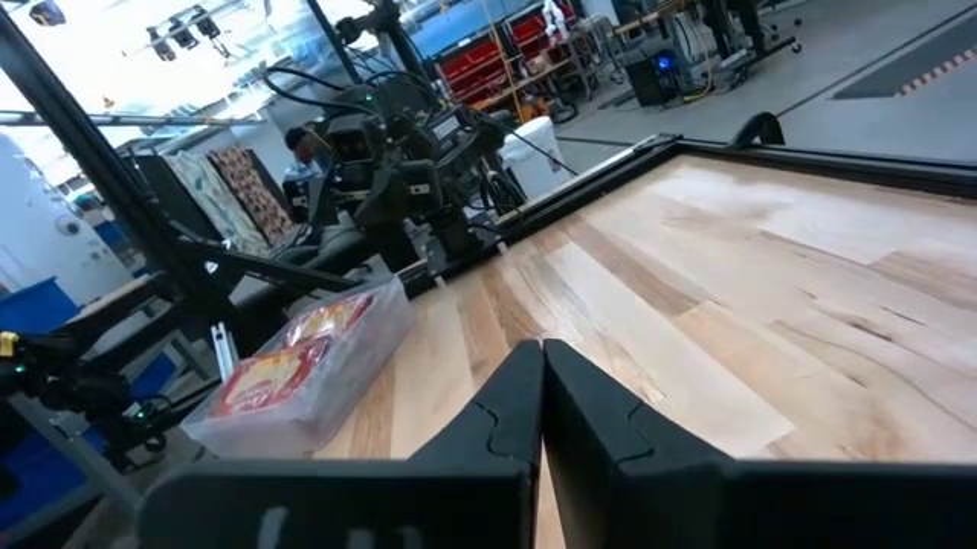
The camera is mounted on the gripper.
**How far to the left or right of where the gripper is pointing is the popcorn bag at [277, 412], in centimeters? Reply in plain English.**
In the left-right direction, the popcorn bag at [277, 412] is displaced from the claw by 22.1 centimeters left.

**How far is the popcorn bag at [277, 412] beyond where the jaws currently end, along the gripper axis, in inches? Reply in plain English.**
The forward distance from the fingertips along the gripper's axis to the popcorn bag at [277, 412] is 11.9 inches.

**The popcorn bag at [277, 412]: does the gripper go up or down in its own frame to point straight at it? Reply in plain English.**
To aim directly at the popcorn bag at [277, 412], the end effector must shift, in its own frame, down.

